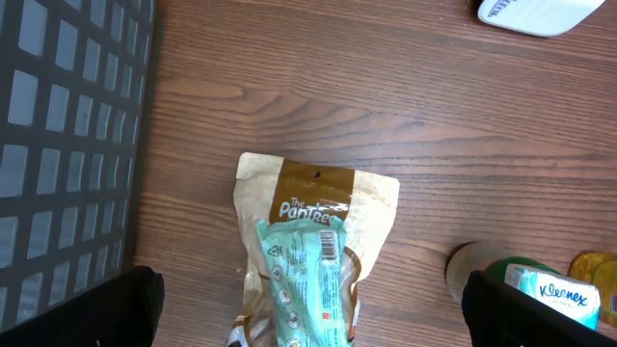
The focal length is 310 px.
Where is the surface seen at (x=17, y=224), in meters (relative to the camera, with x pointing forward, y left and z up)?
(0.162, 0.153, -0.026)

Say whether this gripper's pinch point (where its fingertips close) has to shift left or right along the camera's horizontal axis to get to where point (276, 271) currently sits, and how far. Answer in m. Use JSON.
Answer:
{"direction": "left", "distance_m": 0.026}

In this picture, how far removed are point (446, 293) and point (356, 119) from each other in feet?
0.652

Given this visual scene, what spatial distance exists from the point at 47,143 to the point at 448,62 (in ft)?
1.107

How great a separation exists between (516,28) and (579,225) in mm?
208

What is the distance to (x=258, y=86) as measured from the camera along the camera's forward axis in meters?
0.320

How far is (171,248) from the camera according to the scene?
0.319 m

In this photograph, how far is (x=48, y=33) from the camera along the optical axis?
0.167 metres

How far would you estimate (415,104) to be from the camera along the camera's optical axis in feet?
1.042

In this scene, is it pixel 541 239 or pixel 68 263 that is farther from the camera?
pixel 541 239

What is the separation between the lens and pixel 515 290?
0.255ft

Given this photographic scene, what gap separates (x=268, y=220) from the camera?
28.5 cm

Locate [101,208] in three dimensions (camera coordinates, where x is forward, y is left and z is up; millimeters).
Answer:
(235, 157, -26)

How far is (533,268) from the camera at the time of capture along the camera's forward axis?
212 millimetres

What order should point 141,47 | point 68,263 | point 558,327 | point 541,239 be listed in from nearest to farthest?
point 558,327
point 68,263
point 141,47
point 541,239

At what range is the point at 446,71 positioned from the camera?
0.318m

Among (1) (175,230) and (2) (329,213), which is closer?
(2) (329,213)

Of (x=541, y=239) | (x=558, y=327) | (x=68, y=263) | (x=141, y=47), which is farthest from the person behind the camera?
(x=541, y=239)

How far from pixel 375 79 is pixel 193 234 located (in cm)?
24.4

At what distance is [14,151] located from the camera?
15.5 cm

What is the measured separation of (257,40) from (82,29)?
0.164 m

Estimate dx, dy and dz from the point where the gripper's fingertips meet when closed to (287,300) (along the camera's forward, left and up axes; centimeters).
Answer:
(15.4, 1.7, -6.7)

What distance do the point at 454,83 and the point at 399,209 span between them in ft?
0.460

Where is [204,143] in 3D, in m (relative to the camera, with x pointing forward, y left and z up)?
(0.320, 0.107, 0.032)

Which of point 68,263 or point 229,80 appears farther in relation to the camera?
point 229,80

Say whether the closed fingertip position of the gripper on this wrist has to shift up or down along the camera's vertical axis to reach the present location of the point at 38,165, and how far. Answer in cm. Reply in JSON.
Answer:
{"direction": "up", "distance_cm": 3.9}

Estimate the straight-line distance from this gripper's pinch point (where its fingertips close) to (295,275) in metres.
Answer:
0.166
